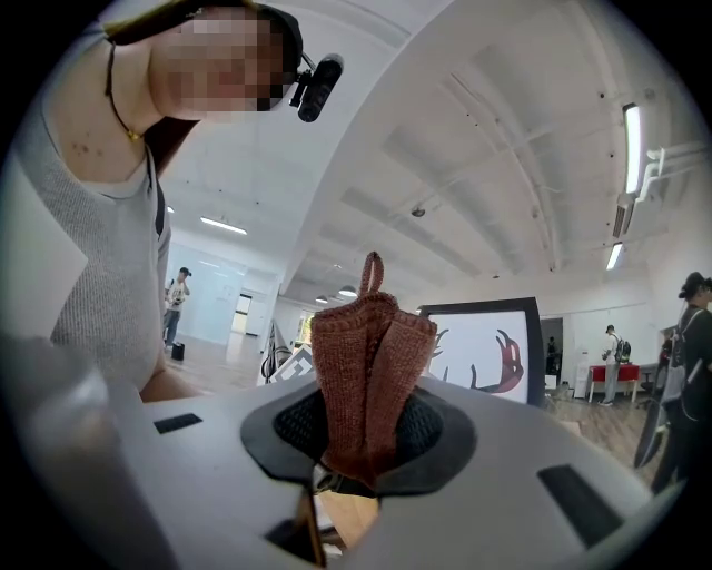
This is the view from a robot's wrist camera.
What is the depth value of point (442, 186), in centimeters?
254.1 centimeters.
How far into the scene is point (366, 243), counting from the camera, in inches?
195.5 inches.
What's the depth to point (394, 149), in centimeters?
211.0 centimeters.
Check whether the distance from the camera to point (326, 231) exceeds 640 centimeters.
Nope.
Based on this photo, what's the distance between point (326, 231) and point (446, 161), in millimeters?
3489 millimeters.
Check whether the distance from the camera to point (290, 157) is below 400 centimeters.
Yep.
